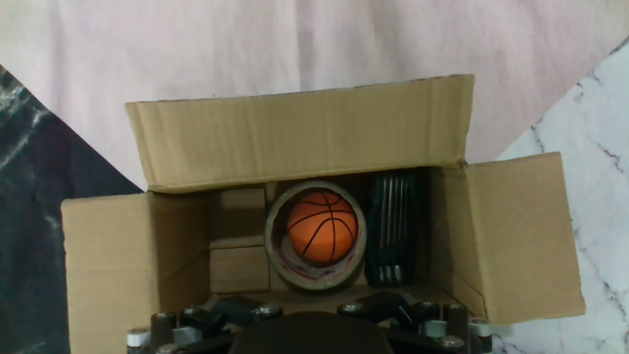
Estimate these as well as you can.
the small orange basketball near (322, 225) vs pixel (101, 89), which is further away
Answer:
pixel (101, 89)
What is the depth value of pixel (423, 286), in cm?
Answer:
40.0
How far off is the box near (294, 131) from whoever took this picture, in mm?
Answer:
264
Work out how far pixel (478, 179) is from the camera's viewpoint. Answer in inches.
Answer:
11.3
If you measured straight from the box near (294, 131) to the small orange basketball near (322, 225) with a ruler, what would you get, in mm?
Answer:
121
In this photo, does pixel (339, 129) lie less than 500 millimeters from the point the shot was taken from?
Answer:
Yes.
